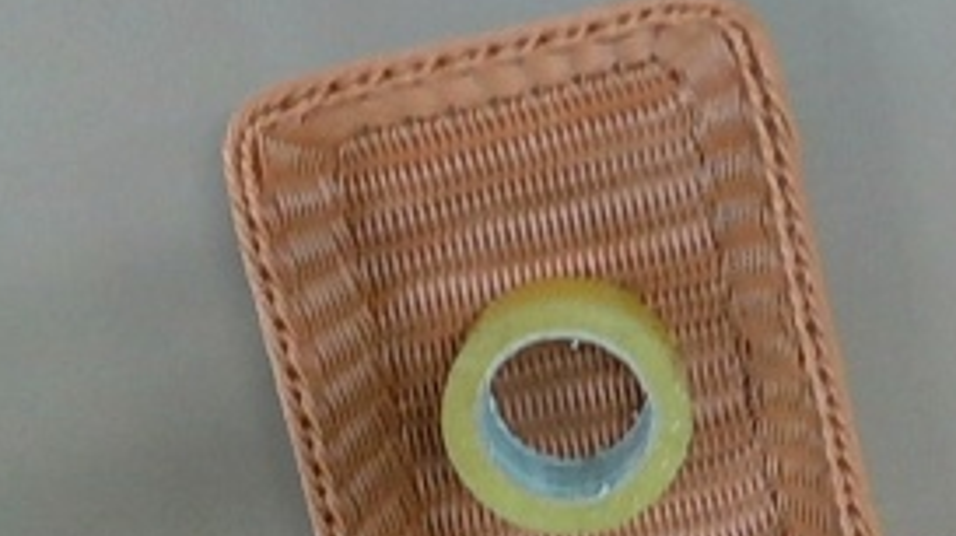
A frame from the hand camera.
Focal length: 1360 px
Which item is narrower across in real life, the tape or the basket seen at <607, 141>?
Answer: the tape
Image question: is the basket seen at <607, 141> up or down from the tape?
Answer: up
